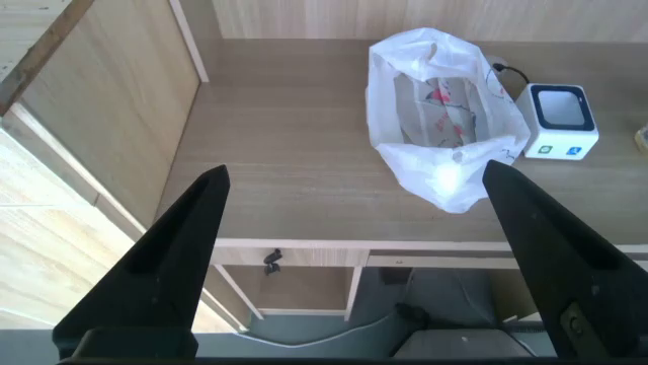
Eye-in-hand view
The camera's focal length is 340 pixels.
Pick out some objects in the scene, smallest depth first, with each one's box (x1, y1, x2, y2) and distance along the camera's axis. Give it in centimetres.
1. white electronic device: [515, 83, 598, 160]; 52.0 cm
2. white plastic bag: [366, 28, 530, 213]; 59.7 cm

